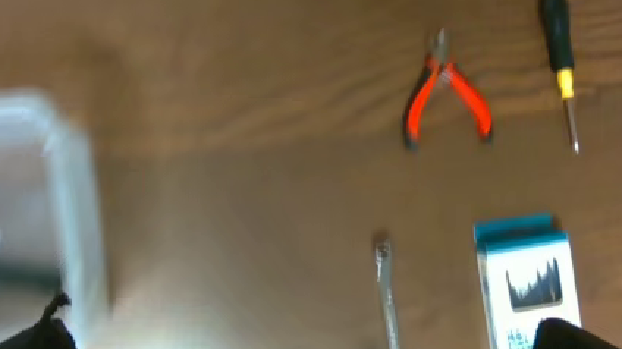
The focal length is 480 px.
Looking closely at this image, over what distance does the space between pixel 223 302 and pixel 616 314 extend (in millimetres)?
360

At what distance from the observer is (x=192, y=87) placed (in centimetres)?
40.8

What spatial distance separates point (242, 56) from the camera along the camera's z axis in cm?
41.4

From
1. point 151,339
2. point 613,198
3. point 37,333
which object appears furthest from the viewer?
point 613,198

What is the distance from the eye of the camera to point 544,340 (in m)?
0.091

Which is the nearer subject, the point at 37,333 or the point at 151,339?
the point at 37,333

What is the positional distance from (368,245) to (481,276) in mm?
104

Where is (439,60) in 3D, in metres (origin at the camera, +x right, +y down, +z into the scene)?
(0.115, -0.102, 0.431)

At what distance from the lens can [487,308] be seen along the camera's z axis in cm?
41.8

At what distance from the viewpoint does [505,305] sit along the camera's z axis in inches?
16.05

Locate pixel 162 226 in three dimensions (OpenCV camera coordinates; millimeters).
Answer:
(-127, 44, 400)

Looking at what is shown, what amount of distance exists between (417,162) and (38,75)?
0.333m

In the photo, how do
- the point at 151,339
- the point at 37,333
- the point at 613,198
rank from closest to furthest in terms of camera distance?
the point at 37,333, the point at 151,339, the point at 613,198

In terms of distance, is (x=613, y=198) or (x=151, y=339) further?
(x=613, y=198)

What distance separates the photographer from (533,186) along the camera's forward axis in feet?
1.433

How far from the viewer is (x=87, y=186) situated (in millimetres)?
395

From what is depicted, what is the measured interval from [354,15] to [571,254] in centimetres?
29.4

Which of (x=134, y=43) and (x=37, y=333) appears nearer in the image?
(x=37, y=333)

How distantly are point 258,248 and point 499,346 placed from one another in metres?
0.222

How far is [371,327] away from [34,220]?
30.1 centimetres

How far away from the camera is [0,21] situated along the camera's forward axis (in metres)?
0.394

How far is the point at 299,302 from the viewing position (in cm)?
41.0

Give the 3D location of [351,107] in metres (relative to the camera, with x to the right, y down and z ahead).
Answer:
(0.035, -0.059, 0.422)
